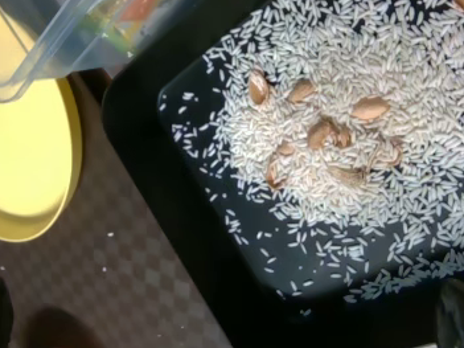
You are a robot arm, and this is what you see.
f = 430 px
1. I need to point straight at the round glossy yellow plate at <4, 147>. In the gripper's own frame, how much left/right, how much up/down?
To line the gripper up with the round glossy yellow plate at <4, 147> in its own frame, it should move 17.6 centimetres left and 6.7 centimetres down.
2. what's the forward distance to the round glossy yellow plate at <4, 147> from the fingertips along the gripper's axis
Along the tool axis, the round glossy yellow plate at <4, 147> sits beyond the tool tip by 25.0 centimetres.
